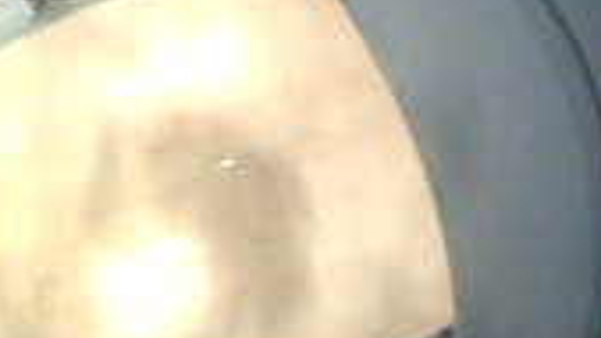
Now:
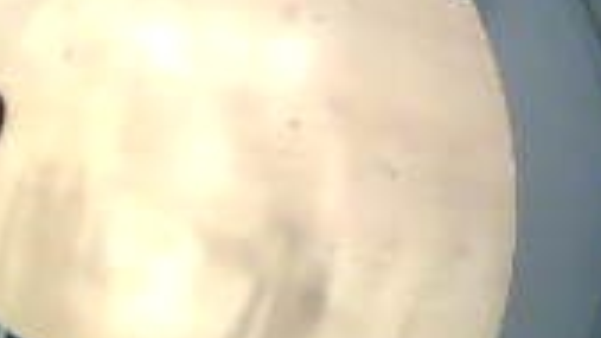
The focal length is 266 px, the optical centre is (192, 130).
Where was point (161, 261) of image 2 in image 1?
[104, 289]
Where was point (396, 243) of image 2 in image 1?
[278, 210]
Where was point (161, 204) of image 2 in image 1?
[88, 247]
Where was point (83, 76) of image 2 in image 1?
[7, 172]
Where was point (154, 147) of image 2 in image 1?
[70, 207]
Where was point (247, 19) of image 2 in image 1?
[105, 78]
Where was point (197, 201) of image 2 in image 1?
[110, 235]
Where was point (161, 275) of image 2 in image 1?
[108, 299]
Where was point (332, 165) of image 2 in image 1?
[198, 170]
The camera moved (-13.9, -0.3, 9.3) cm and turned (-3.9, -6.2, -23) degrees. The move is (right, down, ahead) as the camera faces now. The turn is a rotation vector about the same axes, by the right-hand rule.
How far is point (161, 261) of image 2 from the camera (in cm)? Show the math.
Match in image 1: (104, 289)
Lens distortion: too large to triangulate
Depth ~ 30.0 cm
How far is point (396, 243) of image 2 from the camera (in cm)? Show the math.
Match in image 1: (278, 210)
Lens distortion: too large to triangulate
Depth ~ 25.8 cm
